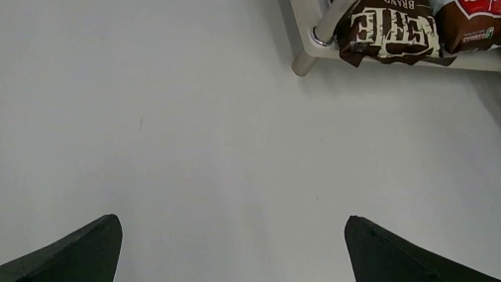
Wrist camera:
How far left or right of the fingertips is the Kettle bag @ (389, 14) (cm)? A rough figure will do. Tell me briefly.
Just about 17 cm to the right.

Along the line the hand is pointing, how far ahead of the fingertips does the Kettle bag @ (389, 14) lie (cm)? A rough figure will do. Tell me briefly.
36 cm along the approach axis.

